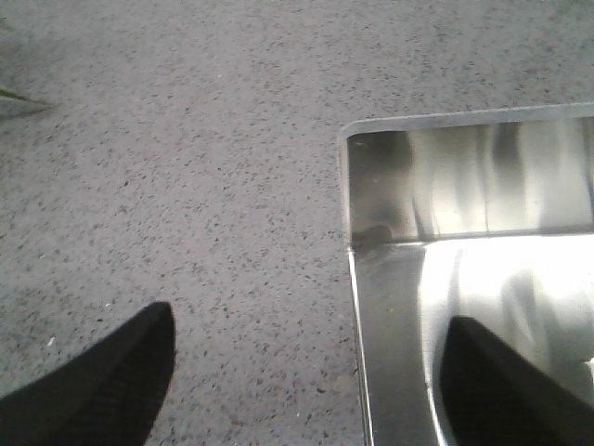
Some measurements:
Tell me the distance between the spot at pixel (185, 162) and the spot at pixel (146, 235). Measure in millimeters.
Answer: About 56 mm
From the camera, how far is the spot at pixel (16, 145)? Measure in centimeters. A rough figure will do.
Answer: About 32 cm
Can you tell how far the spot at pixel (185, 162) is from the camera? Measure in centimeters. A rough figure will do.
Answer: About 30 cm
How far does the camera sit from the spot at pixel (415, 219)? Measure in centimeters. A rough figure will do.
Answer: About 47 cm
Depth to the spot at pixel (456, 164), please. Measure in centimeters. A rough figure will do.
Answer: About 38 cm
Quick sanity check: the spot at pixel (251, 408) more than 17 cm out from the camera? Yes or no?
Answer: Yes
